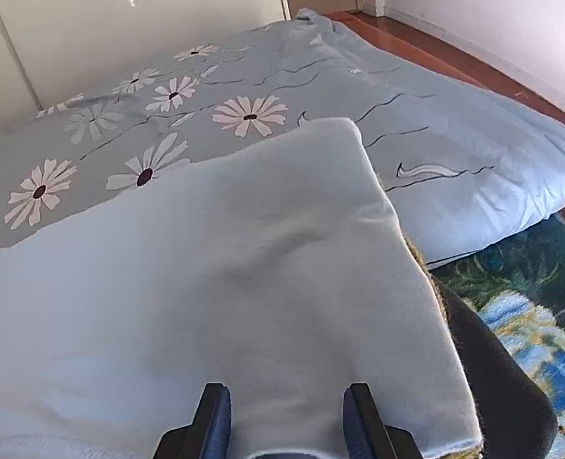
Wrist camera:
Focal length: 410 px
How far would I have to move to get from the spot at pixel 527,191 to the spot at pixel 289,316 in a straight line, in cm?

37.8 centimetres or so.

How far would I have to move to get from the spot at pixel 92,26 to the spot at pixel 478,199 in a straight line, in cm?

144.0 centimetres or so.

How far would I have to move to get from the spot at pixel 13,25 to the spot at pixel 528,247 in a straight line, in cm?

165.5 centimetres or so.

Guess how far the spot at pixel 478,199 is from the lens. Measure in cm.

39.9 centimetres, roughly.

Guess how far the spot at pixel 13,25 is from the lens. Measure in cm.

About 113.5 centimetres.

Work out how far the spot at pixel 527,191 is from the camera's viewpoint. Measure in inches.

About 15.6 inches from the camera.

